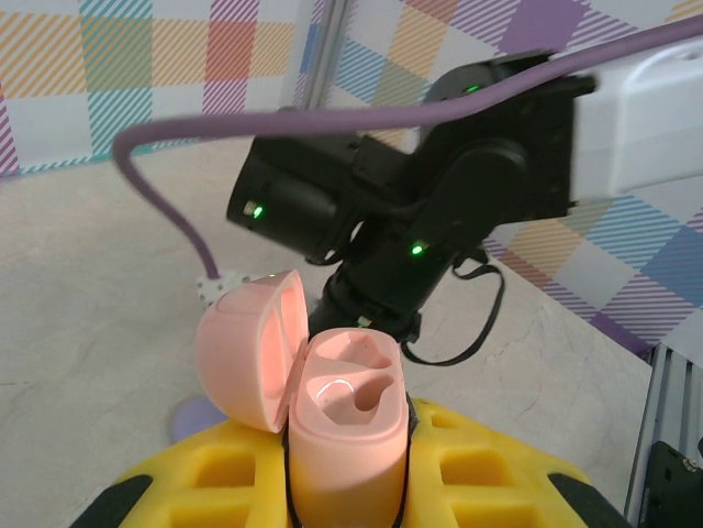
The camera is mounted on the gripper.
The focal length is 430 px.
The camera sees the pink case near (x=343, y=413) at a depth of 3 inches.
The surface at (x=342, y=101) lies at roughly 33 inches from the camera.
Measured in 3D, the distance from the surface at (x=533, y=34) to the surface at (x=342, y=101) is 14 inches.
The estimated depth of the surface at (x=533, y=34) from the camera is 24 inches.
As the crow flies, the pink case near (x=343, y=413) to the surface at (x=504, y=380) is 18 inches.
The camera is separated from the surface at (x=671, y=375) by 23 inches.
